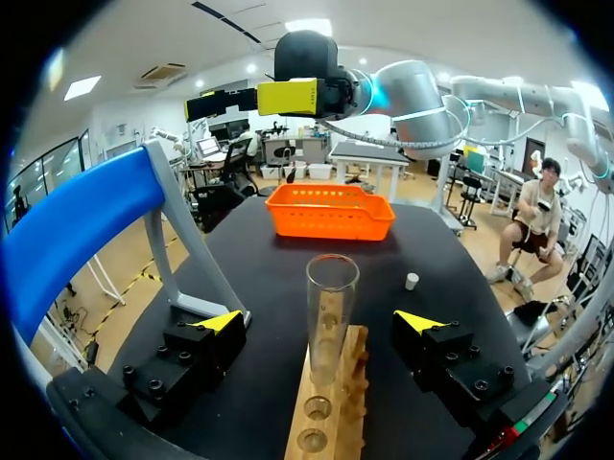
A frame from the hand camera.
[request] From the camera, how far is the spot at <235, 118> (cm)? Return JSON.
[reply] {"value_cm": 465}
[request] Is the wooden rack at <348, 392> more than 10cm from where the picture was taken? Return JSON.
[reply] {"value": true}
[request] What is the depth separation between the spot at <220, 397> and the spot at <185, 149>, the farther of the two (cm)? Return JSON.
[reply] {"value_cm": 186}
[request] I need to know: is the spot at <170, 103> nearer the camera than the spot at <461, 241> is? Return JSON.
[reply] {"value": false}
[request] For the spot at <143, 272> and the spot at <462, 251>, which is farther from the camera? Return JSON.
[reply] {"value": "spot at <143, 272>"}
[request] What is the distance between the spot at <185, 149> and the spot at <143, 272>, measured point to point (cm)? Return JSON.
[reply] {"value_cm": 161}
